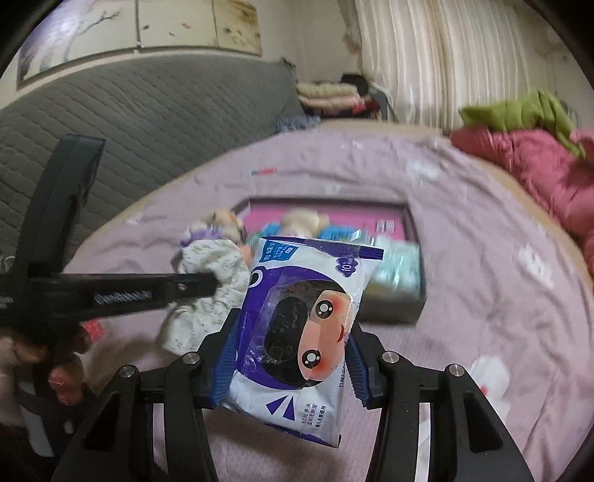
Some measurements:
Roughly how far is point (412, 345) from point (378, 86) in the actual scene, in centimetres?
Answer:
~283.3 cm.
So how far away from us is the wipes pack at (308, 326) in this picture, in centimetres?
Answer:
~9.7 cm.
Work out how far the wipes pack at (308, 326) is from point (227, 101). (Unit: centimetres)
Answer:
~117.4 cm.
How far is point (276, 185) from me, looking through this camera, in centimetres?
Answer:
~52.2 cm.
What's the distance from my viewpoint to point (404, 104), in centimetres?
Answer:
~198.8 cm.
